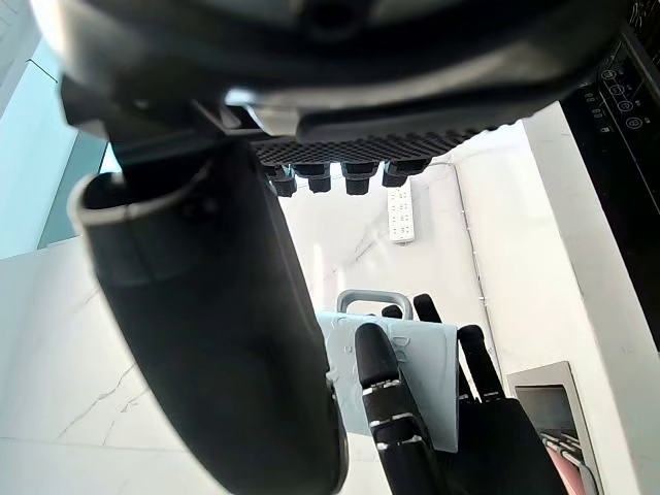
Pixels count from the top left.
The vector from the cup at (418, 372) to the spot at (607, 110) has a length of 38.9 cm.
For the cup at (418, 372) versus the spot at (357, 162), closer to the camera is the spot at (357, 162).
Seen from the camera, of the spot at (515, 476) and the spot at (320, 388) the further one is the spot at (515, 476).
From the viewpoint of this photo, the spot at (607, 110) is 34.7 cm away.
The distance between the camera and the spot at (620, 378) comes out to 24.2 cm.
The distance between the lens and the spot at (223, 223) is 5.5 cm.
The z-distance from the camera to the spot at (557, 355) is 35.6 cm.
